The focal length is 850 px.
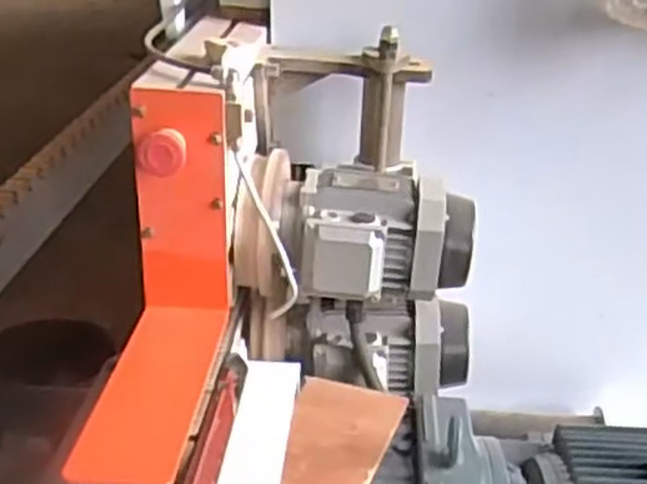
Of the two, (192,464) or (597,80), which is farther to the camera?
(597,80)

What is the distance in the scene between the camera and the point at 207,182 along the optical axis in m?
0.787

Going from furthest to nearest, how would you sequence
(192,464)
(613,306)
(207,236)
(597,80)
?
(613,306) > (597,80) > (207,236) > (192,464)

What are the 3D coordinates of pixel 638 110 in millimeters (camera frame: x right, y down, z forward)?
(428, -178, 1143)

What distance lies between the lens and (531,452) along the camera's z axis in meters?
0.752

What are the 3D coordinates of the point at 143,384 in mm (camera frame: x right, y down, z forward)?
(-151, 121, 723)

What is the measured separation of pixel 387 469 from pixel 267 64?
44.7cm

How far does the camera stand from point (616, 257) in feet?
4.237

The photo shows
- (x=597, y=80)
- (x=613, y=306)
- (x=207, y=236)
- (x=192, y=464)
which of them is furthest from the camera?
(x=613, y=306)

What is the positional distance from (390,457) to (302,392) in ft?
0.399

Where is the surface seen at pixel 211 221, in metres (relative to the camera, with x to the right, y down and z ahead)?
(-0.102, -0.018, 0.800)

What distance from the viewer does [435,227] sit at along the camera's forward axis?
2.731ft

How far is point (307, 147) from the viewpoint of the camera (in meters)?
1.014

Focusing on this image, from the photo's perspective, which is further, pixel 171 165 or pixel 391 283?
pixel 391 283

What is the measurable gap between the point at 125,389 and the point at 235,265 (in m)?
0.192

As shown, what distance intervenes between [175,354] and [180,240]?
0.363ft

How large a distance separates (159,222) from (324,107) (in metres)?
0.275

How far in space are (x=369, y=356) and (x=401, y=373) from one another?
6.5 cm

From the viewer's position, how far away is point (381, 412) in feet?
2.544

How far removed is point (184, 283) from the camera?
82.4 centimetres

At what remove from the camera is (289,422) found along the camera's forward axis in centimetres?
75.4

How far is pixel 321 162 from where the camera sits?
1.004m

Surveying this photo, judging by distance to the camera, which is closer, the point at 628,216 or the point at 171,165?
the point at 171,165
